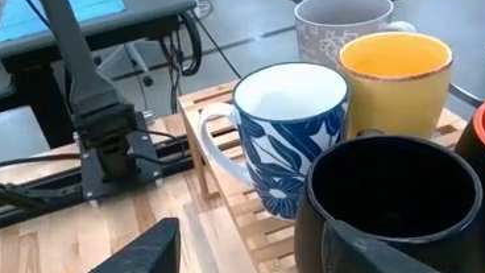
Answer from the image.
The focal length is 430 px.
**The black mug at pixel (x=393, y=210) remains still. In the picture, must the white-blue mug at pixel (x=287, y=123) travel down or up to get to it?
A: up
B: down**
B

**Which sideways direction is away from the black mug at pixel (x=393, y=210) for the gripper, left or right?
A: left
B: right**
A

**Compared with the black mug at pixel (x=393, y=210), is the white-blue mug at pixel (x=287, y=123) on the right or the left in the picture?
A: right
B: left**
B

